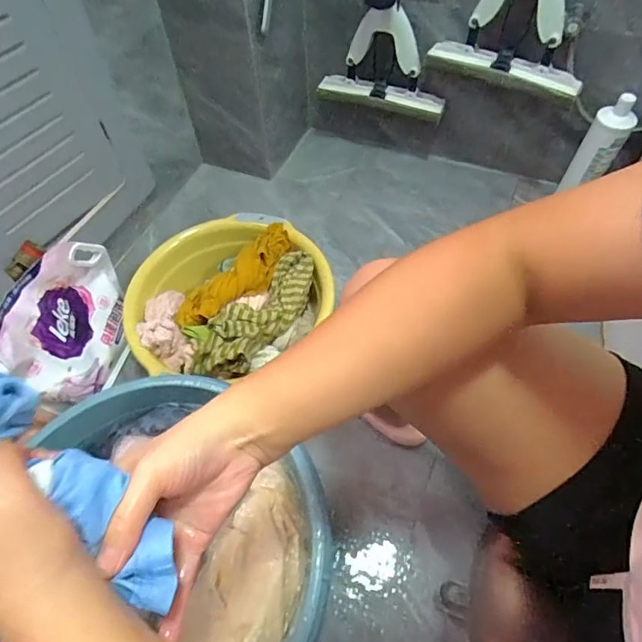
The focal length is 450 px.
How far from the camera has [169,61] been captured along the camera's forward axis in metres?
0.96

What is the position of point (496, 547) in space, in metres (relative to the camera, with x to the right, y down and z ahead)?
(0.199, 0.256, 0.518)

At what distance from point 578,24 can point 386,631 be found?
3.706ft

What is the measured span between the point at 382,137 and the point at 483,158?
278mm

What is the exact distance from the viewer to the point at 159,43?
938mm

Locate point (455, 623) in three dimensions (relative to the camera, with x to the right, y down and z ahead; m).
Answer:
(0.190, 0.427, 0.647)

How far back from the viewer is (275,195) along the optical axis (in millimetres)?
1149

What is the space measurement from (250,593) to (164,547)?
372 mm

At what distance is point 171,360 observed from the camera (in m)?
0.77

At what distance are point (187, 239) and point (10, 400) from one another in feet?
2.08

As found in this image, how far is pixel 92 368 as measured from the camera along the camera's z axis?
2.732 ft

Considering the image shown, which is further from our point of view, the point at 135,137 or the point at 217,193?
the point at 217,193

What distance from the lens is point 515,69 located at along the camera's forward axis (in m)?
0.93

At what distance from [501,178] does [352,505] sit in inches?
35.63

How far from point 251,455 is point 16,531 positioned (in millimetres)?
134

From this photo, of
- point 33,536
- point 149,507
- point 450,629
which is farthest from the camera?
point 450,629

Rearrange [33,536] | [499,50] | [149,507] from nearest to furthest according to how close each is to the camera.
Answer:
1. [33,536]
2. [149,507]
3. [499,50]

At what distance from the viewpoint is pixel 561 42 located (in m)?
0.90

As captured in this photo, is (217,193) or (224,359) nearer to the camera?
(224,359)

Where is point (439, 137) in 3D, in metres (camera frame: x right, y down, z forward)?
(0.309, -0.480, 1.175)

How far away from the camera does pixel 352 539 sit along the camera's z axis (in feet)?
2.31

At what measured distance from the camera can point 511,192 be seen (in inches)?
46.06

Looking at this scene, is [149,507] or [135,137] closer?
[149,507]
